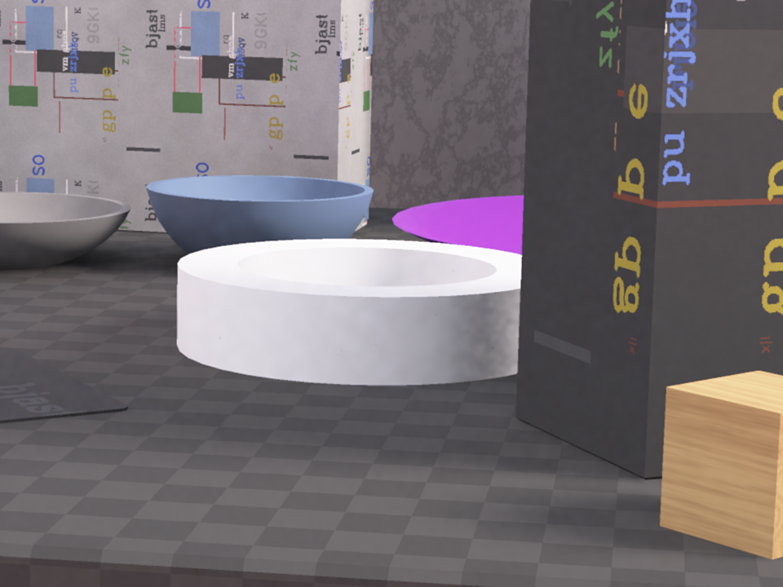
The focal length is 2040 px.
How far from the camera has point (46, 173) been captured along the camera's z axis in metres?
0.83

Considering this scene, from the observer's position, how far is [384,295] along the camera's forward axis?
54.4cm

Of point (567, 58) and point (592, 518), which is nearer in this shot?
point (592, 518)

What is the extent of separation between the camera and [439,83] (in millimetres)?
4895

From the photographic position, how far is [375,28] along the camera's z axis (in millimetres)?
4698

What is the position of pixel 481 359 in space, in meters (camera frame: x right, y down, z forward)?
(0.025, 0.018, 0.555)

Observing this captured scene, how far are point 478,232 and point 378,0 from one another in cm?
398.5

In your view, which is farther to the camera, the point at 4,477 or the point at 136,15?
the point at 136,15

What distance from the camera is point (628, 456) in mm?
458

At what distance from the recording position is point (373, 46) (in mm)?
4701

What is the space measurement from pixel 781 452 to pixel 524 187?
0.13 metres

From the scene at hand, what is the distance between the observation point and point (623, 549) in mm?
399

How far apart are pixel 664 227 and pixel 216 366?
16.5cm

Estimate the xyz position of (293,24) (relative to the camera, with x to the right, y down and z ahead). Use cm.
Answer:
(-3.9, -10.6, 80.2)

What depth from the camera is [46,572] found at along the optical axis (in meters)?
0.39

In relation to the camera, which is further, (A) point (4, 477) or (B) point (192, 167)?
(B) point (192, 167)

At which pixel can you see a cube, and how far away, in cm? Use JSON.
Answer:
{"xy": [726, 461], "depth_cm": 40.1}

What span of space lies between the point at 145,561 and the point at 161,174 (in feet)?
1.47
